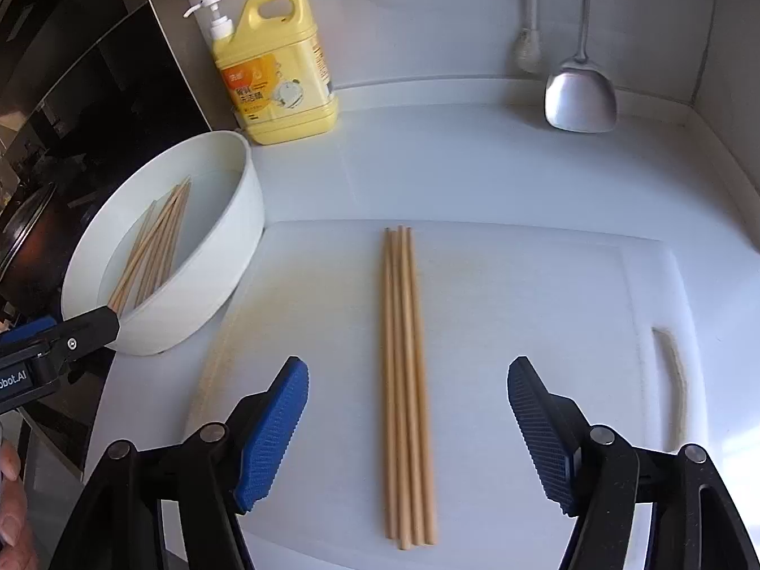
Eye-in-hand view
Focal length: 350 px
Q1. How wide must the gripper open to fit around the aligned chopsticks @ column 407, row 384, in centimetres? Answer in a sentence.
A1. The real-world width of the aligned chopsticks @ column 407, row 384 is close to 3 cm.

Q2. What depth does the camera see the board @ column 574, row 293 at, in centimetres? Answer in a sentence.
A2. The distance between the lens and the board @ column 574, row 293 is 24 cm.

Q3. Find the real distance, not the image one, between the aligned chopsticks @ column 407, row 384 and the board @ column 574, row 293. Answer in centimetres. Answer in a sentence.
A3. The Euclidean distance from the aligned chopsticks @ column 407, row 384 to the board @ column 574, row 293 measures 14 cm.

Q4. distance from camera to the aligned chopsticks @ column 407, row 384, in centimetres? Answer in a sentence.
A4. Relative to the camera, the aligned chopsticks @ column 407, row 384 sits at a depth of 22 cm.

